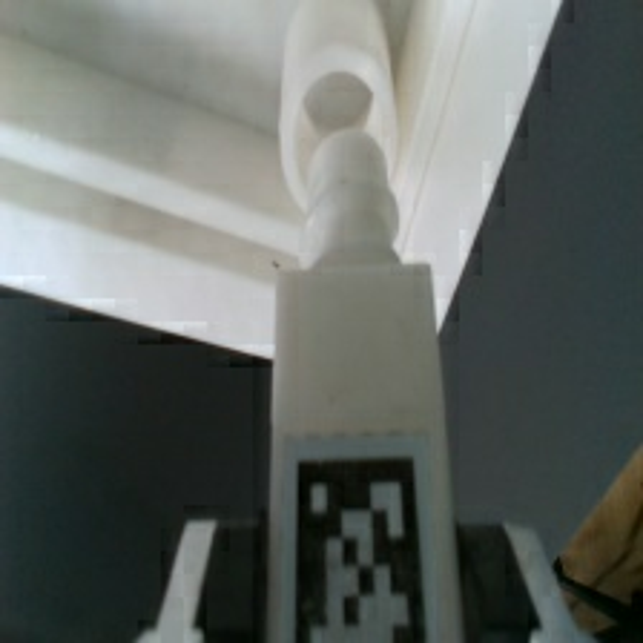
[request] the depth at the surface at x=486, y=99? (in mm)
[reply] 122 millimetres
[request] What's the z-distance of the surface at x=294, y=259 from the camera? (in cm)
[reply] 14.8 centimetres
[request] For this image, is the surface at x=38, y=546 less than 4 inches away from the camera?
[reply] no
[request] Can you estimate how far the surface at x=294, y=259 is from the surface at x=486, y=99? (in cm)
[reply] 6.3 centimetres
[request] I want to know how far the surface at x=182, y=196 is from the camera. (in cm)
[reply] 13.3 centimetres
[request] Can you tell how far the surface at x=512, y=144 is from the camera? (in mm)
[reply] 162 millimetres
